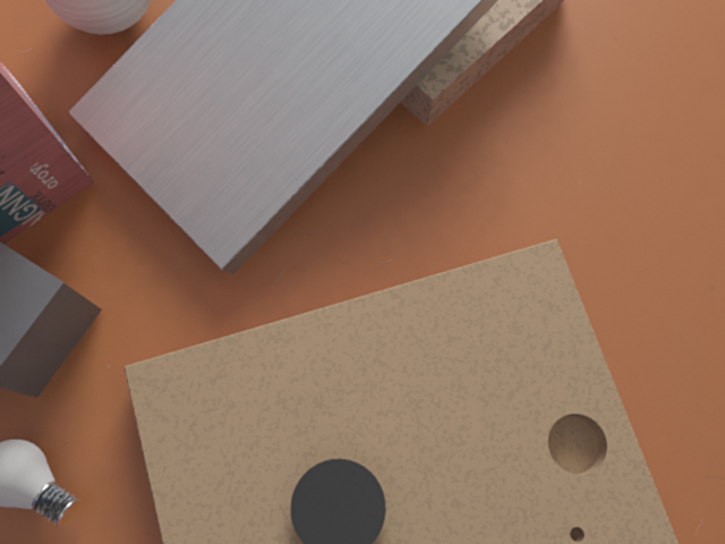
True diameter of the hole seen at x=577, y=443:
2.6 cm
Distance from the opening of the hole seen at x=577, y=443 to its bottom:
1.1 cm
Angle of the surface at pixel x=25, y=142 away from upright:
0°
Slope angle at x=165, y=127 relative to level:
12°
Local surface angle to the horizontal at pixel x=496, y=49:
89°
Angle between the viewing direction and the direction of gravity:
16°
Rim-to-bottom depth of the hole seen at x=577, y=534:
0.6 cm
